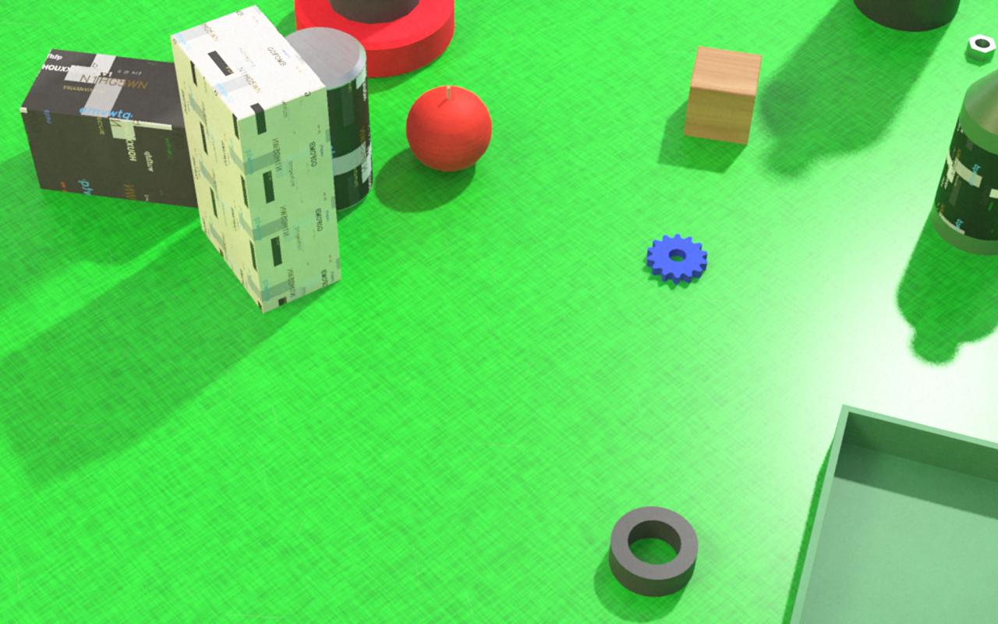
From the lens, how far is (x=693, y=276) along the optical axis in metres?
1.158

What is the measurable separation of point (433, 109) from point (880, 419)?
1.272 feet

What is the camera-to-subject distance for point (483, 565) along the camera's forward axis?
39.20 inches

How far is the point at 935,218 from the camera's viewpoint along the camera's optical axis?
1190mm

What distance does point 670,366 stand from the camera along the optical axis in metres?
1.103

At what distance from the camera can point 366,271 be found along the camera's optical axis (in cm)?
115.7

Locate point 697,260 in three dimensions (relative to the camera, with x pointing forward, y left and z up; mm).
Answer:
(1159, -139, 36)

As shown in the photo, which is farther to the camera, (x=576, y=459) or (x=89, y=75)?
(x=89, y=75)

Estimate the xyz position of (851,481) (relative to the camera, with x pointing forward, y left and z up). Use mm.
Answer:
(1038, -221, -106)

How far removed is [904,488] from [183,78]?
526 mm

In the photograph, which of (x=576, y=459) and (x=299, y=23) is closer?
(x=576, y=459)

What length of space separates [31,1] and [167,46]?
5.12 inches

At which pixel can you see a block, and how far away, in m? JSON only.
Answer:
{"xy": [722, 95], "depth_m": 1.221}

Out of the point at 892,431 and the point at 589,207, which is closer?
the point at 892,431

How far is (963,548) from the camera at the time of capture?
1.006 m

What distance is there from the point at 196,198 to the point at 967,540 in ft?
1.892

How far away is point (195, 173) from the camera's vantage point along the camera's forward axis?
1135mm

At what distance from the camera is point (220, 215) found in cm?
112.3
